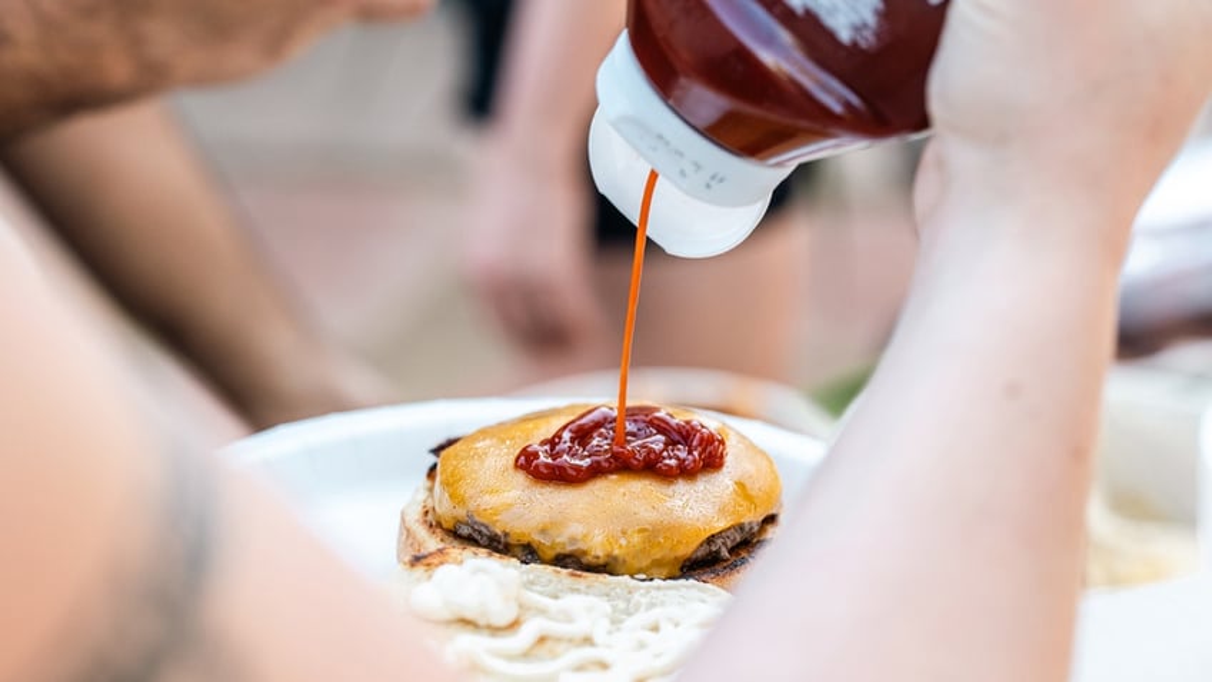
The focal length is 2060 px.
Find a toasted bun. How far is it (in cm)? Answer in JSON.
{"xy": [459, 549], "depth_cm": 61.1}
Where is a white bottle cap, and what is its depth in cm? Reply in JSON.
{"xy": [683, 166], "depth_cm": 53.0}
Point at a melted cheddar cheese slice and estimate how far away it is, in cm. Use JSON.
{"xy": [599, 502], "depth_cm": 61.7}
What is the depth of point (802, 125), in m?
0.520
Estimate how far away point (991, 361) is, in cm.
46.8
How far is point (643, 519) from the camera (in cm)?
61.4
